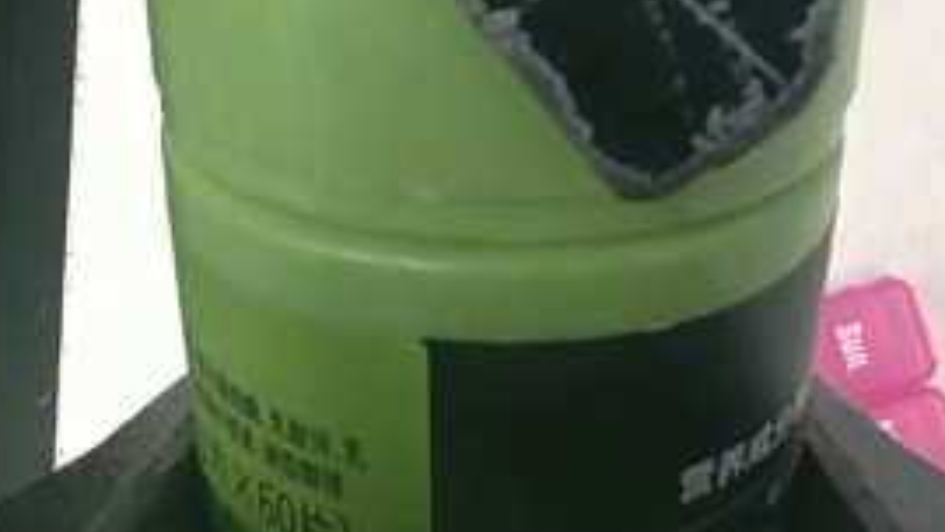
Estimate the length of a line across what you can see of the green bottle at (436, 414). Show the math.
Real size ≈ 4.5 cm
Edges: (194, 414), (806, 414)
Size in the image = 806 − 194 = 612 px
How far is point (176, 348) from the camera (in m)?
0.36
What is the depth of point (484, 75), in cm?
7.5
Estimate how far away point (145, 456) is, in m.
0.11
